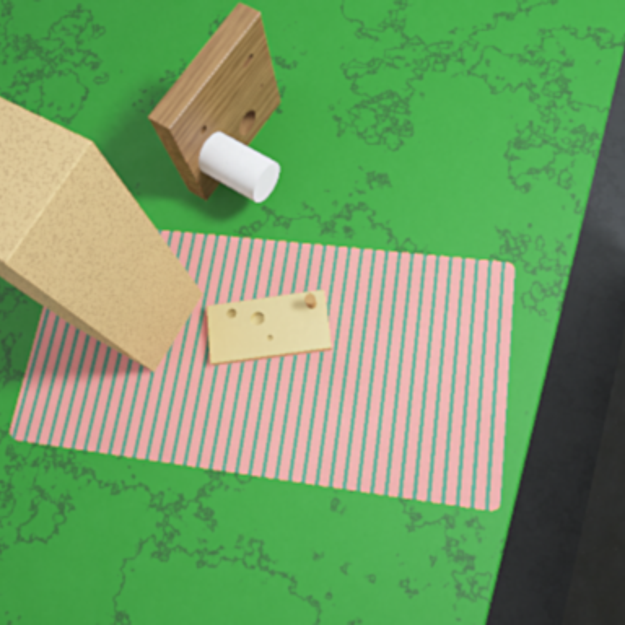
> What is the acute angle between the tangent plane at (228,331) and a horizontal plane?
0°.
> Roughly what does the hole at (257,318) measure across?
1.2 centimetres.
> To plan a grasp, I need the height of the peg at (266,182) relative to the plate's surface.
5.9 centimetres.
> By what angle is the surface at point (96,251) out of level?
90°.
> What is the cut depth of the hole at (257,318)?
0.8 centimetres.
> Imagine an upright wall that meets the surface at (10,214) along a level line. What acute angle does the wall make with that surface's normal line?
0°.
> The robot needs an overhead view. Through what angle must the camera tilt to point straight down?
19°.
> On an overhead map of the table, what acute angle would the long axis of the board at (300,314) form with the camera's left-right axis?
6°.
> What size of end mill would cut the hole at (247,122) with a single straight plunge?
2.5 centimetres.
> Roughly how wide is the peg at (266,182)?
3.7 centimetres.
